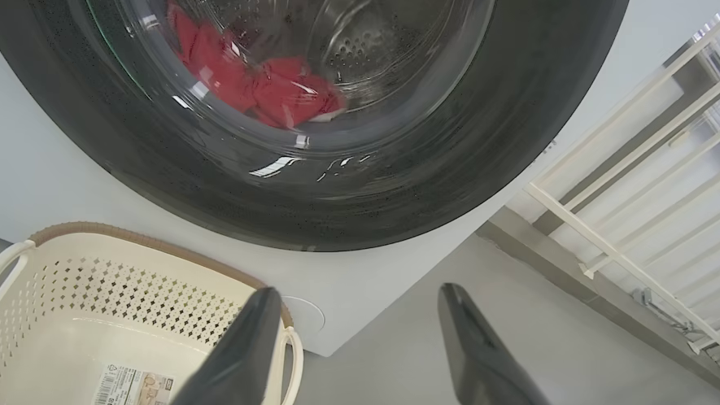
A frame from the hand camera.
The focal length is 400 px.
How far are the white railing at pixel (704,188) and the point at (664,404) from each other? 90cm
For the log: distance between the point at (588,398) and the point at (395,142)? 119cm
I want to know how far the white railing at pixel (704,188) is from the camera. 154cm
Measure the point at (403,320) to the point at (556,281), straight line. 106cm
